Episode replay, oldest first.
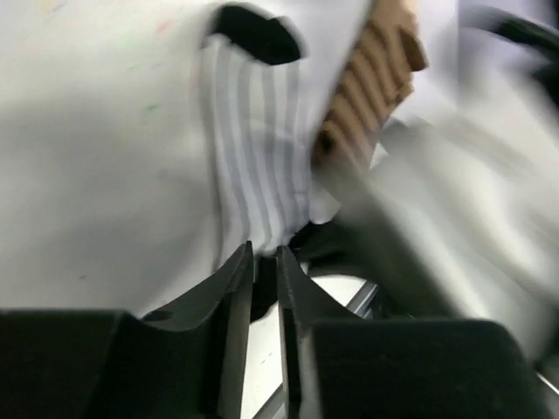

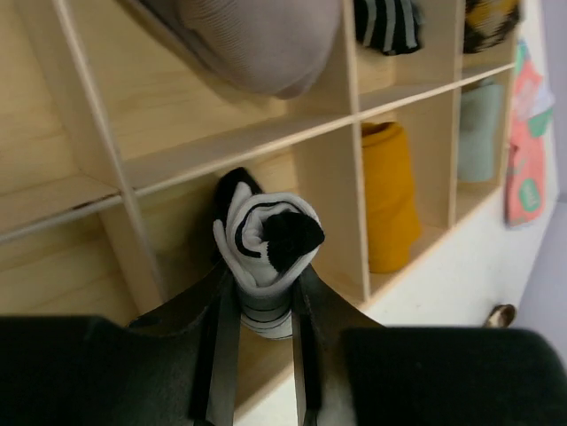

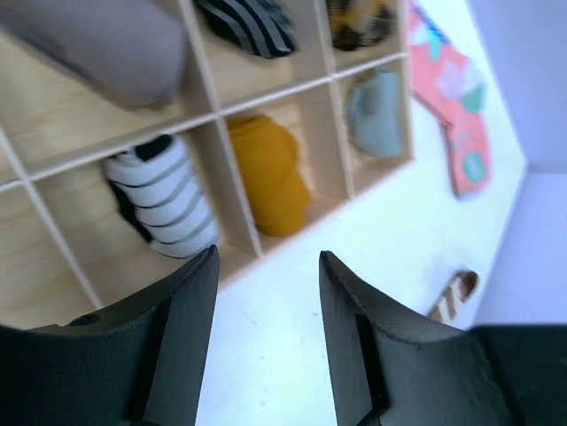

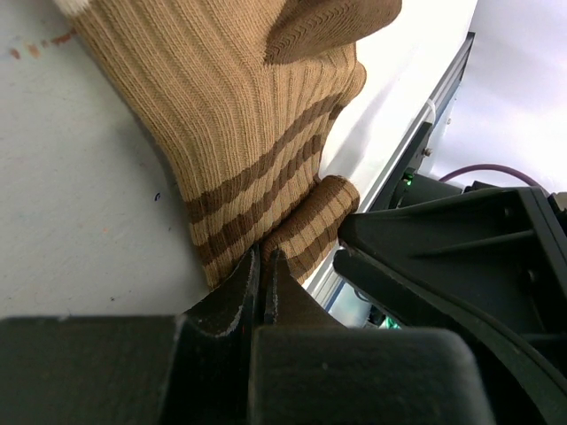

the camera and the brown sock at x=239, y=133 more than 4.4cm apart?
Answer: yes
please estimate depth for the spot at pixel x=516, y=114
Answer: It's roughly 53.1cm from the lens.
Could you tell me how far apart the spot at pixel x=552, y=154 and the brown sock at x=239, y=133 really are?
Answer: About 63.2cm.
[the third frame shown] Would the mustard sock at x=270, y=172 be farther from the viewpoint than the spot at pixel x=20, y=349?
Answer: yes
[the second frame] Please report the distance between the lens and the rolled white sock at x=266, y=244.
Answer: It's about 11.2cm away.
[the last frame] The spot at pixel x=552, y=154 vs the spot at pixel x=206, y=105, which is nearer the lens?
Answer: The spot at pixel x=206, y=105.
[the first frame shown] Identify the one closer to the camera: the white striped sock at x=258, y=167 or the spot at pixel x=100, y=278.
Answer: Going with the spot at pixel x=100, y=278.
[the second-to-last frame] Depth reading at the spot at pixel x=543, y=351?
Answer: It's about 3.2cm away.
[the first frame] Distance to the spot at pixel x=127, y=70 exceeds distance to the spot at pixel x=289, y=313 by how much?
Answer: Around 6.6cm, I think.
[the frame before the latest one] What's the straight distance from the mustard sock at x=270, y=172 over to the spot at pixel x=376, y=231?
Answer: roughly 23.4cm
